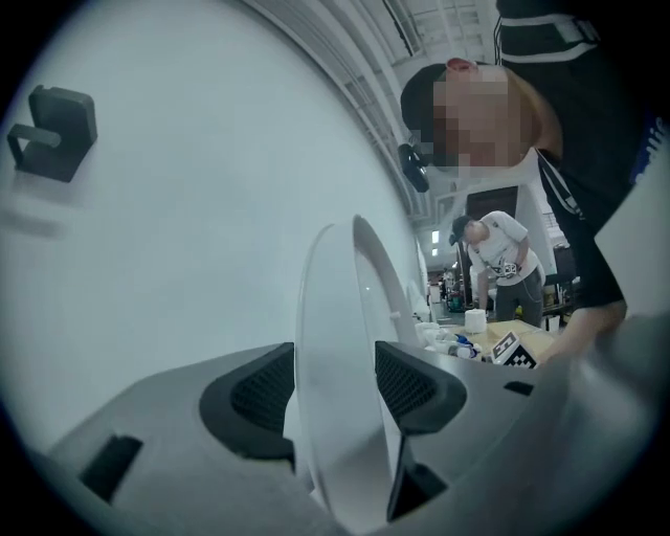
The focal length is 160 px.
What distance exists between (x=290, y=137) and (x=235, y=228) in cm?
42.6

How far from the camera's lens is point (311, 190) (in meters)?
0.530

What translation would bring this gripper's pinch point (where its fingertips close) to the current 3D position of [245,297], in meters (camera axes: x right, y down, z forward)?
(-0.190, 0.008, 0.182)

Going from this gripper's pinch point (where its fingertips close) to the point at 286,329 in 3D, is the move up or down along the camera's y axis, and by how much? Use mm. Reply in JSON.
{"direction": "down", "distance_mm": 97}

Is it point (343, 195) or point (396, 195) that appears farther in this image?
point (396, 195)

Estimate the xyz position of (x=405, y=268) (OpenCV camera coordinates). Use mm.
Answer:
(906, 11, 1950)

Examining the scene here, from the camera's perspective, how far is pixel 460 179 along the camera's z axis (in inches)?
85.35

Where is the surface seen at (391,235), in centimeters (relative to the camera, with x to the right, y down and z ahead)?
(54.0, -31.9, 148.0)

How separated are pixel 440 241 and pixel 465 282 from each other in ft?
5.074

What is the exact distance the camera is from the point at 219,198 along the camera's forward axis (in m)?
0.265

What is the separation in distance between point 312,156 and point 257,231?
44.1cm

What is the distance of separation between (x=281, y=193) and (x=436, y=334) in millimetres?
688

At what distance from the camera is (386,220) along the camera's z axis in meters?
1.429

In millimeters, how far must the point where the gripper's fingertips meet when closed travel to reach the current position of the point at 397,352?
45

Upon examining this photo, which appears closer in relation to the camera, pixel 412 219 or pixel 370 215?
pixel 370 215

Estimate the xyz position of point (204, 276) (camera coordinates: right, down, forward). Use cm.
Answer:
(-23.0, 1.6, 23.2)

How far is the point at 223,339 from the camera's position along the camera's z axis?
239mm

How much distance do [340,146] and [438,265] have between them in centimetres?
557.9

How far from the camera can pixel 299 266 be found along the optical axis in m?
0.436

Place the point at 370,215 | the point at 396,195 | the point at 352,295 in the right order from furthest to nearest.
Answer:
the point at 396,195 → the point at 370,215 → the point at 352,295

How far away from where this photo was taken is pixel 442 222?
3.577 meters

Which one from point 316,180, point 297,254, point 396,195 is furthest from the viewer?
point 396,195

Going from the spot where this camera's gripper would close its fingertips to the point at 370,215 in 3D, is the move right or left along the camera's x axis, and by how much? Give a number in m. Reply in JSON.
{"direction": "right", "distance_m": 0.228}

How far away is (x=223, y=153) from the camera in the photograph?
269 mm

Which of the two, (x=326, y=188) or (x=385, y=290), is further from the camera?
(x=326, y=188)

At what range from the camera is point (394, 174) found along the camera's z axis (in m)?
2.034

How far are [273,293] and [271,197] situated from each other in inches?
9.83
